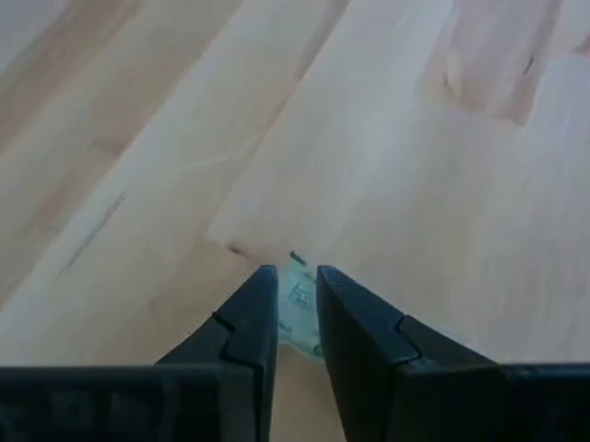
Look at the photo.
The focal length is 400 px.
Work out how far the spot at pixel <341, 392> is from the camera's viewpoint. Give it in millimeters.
Approximately 88 mm.
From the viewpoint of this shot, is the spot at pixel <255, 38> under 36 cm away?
Yes.
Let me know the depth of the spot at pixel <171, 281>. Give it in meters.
Approximately 0.127 m.
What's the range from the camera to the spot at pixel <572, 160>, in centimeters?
Approximately 15.1 cm.
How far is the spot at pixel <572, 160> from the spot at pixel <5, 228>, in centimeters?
Approximately 20.5 cm.
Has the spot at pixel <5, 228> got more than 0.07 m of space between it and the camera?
Yes.
